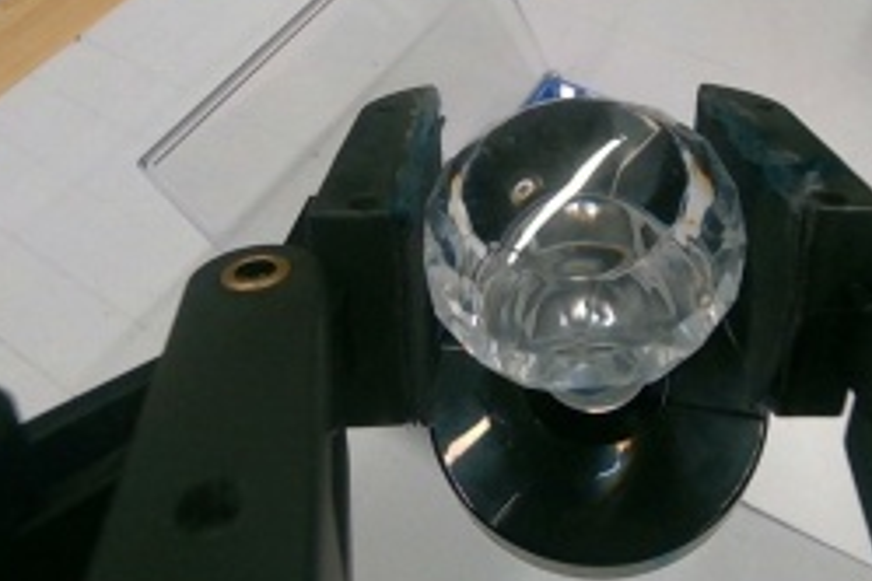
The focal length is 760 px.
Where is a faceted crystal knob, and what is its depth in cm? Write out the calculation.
Position in the image: (583, 208)
Edge pixels: (473, 354), (694, 134)
Span in pixels = √((694 − 473)² + (354 − 134)²) = 312 px
Real span ≈ 4.0 cm
Distance = focal length × real span ÷ span in pixels = 760 × 4.0 ÷ 312 = 9.7 cm
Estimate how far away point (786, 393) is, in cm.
9.0
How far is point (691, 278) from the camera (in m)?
0.092
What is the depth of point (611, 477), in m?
0.109
